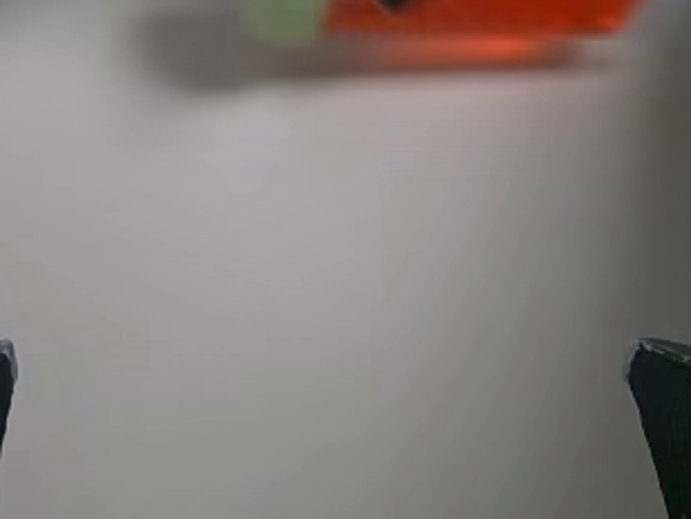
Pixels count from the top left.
**Question:** Please tell me the depth of the spot at pixel <195, 41> as seen from the camera. Measure in centimetres.
**Answer:** Around 21.5 centimeters

**Question:** If I'm looking through this camera, how far away is the spot at pixel <220, 128>? Measure in centimetres.
**Answer:** Around 19.6 centimeters

**Question:** Tell me how far into the scene the spot at pixel <461, 25> sits, measured from the camera. Measure in centimetres.
**Answer:** Around 22.8 centimeters

**Question:** Depth of the spot at pixel <282, 16> from the viewer? Measure in centimetres.
**Answer:** Around 21.4 centimeters

**Question:** In three-dimensional space, how far apart are the spot at pixel <195, 41> and the spot at pixel <159, 39>? Measure in centimetres.
**Answer:** Around 0.9 centimeters

**Question:** what is distance of the spot at pixel <479, 12> to the camera
Measure in centimetres.
**Answer:** Around 22.6 centimeters

**Question:** Quick one: depth of the spot at pixel <159, 39>? Measure in centimetres.
**Answer:** Around 21.4 centimeters

